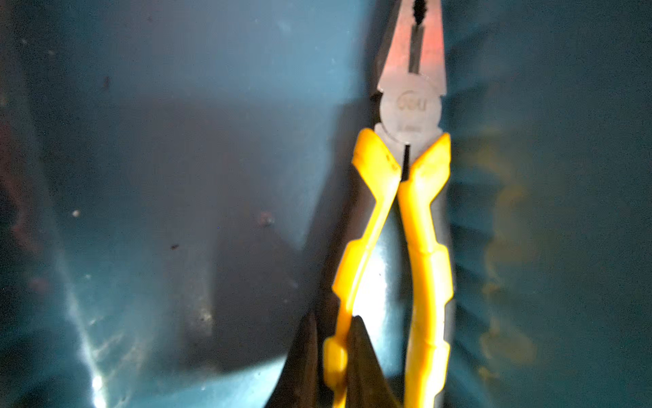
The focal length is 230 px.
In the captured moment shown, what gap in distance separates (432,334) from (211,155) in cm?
9.8

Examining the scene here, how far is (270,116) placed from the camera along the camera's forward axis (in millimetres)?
79

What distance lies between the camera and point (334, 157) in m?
0.085

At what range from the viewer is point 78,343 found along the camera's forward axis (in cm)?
7.6

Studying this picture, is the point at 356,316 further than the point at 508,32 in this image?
Yes

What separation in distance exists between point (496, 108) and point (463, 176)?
24 millimetres

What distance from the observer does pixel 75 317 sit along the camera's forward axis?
7.5 cm

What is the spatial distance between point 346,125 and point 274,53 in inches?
1.30

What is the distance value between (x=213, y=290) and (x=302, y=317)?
3.5cm

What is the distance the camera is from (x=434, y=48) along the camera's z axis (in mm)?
78

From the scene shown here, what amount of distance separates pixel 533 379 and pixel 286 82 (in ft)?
0.399

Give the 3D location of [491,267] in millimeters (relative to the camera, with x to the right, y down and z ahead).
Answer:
(58, 23, 81)

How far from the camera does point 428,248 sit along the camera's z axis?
81 mm

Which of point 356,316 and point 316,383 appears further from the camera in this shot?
point 356,316

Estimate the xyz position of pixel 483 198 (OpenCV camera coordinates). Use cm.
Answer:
(5.4, 0.0, 8.0)

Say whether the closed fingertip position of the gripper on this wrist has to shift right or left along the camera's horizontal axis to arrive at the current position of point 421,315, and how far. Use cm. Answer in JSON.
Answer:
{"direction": "right", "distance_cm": 3.4}

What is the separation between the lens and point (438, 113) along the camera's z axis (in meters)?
0.079

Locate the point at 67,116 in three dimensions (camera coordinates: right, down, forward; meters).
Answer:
(-0.077, -0.022, 0.067)

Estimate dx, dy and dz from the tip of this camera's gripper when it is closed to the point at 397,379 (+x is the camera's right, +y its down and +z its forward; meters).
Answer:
(0.032, 0.030, 0.012)

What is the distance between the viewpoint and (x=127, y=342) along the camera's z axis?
80mm

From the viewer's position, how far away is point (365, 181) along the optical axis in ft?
0.251

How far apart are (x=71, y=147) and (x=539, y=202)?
0.139 metres

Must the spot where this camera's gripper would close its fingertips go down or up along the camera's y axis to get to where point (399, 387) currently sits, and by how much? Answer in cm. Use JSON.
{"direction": "down", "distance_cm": 3.4}

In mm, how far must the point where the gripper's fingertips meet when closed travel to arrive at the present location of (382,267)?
32
